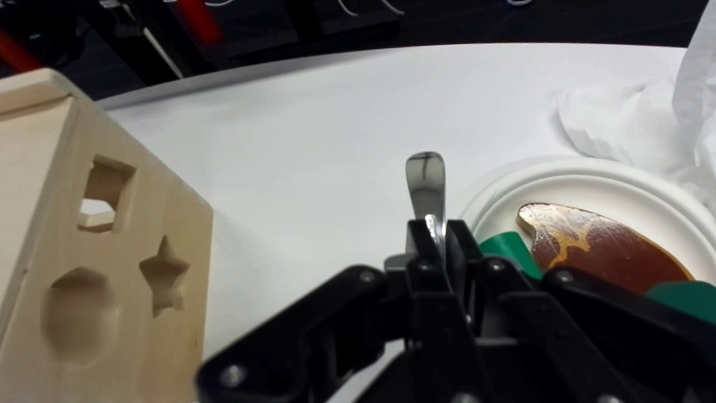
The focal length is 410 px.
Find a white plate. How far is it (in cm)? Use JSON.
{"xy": [595, 185], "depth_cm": 24.6}
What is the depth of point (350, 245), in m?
0.272
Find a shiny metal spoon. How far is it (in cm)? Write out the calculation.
Location: (423, 164)
Edges: (413, 209), (444, 209)
Span in pixels = 444 - 413 = 31 px
Physical span ≈ 1.4 cm
Depth = focal length * physical span / span in pixels = 410 * 1.4 / 31 = 18.5 cm
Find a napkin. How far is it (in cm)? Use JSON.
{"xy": [642, 125], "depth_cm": 26.2}
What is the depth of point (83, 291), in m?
0.183
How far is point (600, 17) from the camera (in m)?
1.307
